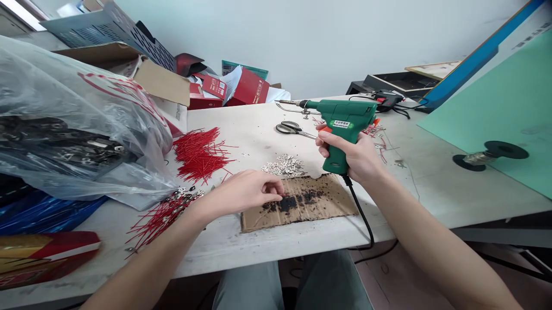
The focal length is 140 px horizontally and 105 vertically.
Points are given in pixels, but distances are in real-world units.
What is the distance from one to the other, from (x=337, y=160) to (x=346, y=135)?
0.055 meters

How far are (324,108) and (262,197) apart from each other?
0.714 ft

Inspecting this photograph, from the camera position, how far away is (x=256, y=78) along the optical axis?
947 mm

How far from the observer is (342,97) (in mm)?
534

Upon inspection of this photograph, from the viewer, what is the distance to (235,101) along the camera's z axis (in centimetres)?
87.1

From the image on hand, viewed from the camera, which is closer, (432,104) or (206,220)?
(206,220)

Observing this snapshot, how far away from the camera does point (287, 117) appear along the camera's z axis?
473mm

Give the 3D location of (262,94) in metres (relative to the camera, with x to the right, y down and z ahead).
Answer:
(-0.095, -0.584, 0.979)

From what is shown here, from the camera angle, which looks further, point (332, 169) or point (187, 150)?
point (187, 150)

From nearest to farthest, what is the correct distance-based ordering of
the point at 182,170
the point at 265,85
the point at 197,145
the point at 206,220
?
the point at 206,220 < the point at 182,170 < the point at 197,145 < the point at 265,85

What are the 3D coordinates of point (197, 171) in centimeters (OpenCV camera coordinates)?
(-18.4, 5.0, 32.2)

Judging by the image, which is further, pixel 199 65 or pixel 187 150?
pixel 199 65

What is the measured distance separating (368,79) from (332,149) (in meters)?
0.992

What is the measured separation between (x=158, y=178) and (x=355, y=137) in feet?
1.166

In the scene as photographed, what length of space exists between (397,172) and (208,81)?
1.070m

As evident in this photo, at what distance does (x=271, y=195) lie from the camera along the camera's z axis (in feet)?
0.758

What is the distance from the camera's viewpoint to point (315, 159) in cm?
34.0

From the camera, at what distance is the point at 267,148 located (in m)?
0.374

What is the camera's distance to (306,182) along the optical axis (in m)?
0.293

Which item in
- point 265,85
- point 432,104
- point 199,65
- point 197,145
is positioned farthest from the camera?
point 265,85

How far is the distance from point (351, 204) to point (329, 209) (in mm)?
46

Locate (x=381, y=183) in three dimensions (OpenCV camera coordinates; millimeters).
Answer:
(153, 52, 199)

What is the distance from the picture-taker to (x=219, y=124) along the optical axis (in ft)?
1.496
